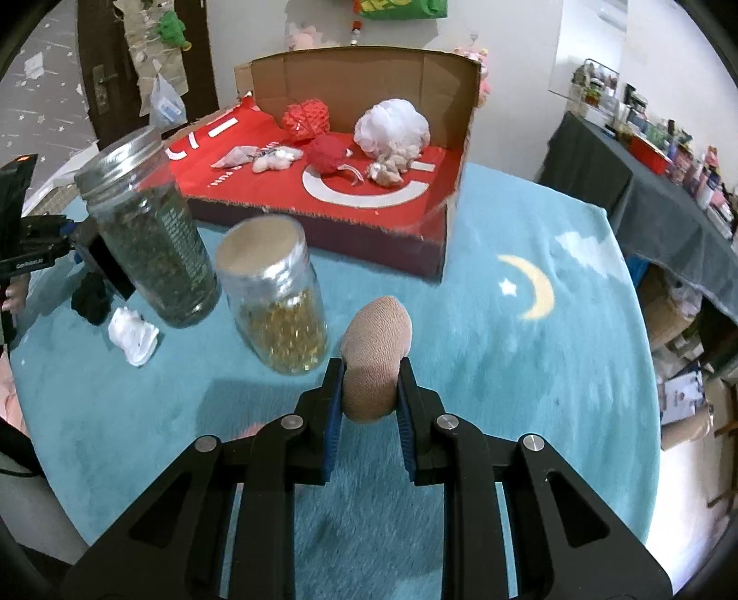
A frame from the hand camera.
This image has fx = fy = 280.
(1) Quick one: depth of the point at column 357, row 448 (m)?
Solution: 0.126m
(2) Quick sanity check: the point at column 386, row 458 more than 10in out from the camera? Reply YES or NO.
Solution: NO
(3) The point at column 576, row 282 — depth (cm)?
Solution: 19.8cm
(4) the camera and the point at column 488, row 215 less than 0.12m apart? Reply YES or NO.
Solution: NO
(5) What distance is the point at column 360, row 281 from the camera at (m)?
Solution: 0.196m
